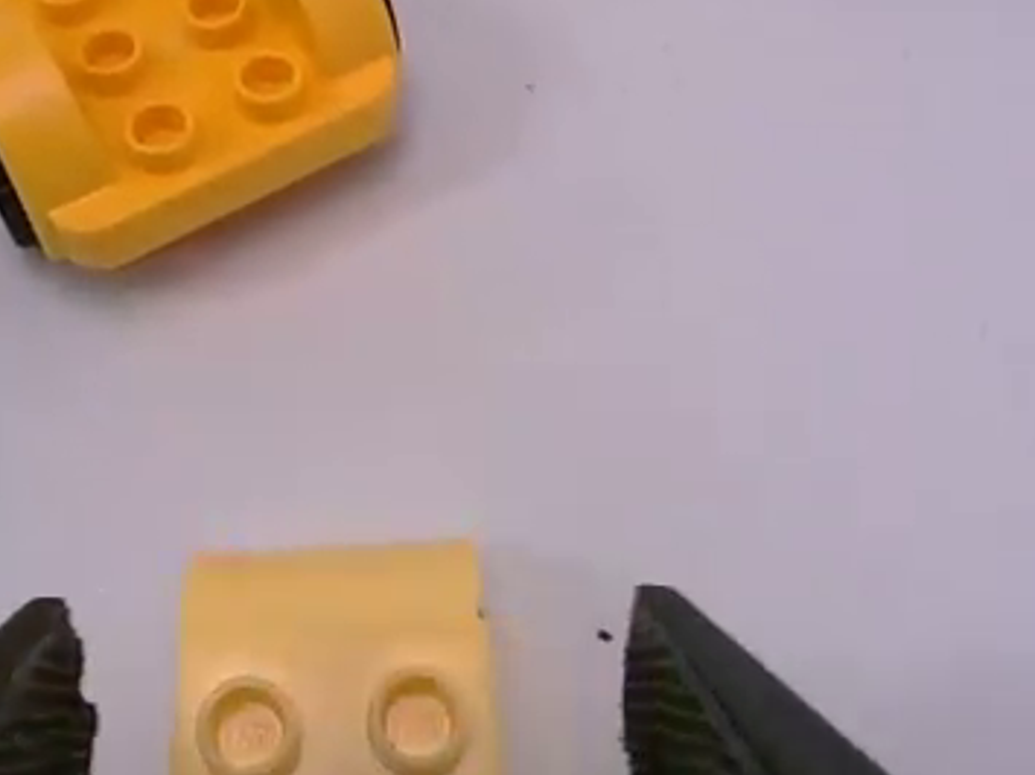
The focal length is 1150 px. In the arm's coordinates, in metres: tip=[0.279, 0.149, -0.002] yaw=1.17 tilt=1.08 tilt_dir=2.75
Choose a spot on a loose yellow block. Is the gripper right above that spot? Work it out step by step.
Loose yellow block: at (339, 651)
Where the gripper would land: (361, 700)
Error right in the image: about -0.002 m
Error up in the image: about 0.005 m
Image right, in the arm's axes = (cos(yaw), sin(yaw)) = (cos(1.17), sin(1.17)) = (0.390, 0.921)
Image up, in the arm's axes = (-sin(yaw), cos(yaw)) = (-0.921, 0.390)
Move = error right * image right + error up * image up = -0.002 * (0.390, 0.921) + 0.005 * (-0.921, 0.390) = (-0.005, 0.000) m
New position = tip + move = (0.279, 0.149) + (-0.005, 0.000) = (0.274, 0.149) m
Distance to move = sqrt((-0.005)^2 + 0.000^2) = 0.005 m
Lined up (within 0.02 m)? 0.005 < 0.02, so yes
